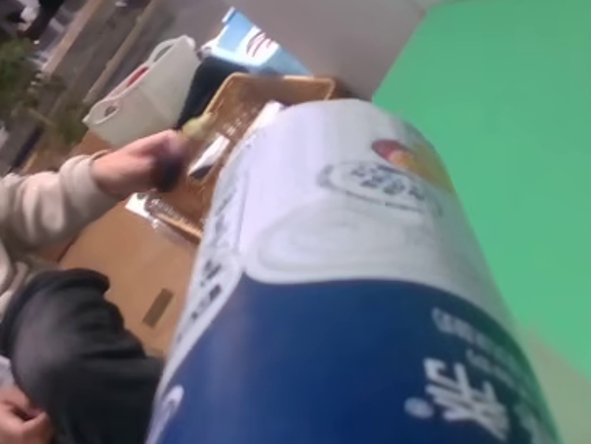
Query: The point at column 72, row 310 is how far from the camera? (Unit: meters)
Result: 1.231
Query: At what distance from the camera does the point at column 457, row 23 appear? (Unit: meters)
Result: 0.813
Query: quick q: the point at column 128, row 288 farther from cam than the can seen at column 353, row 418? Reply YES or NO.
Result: YES.
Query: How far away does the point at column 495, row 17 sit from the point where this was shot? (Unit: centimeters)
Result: 77.3
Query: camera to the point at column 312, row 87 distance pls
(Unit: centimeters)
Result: 129.1
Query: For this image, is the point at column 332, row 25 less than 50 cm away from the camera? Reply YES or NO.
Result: NO.
